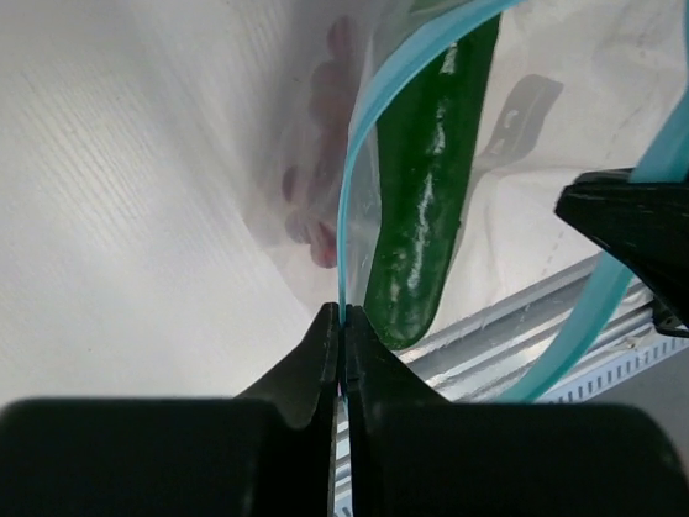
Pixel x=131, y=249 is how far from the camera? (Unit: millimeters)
275 millimeters
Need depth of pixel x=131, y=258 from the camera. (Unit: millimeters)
278 millimeters
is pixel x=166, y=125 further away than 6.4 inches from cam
Yes
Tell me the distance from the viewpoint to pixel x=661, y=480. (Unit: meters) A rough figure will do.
0.03 meters
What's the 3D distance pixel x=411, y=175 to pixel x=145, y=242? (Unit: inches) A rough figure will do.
7 inches
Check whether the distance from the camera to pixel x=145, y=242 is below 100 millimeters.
No
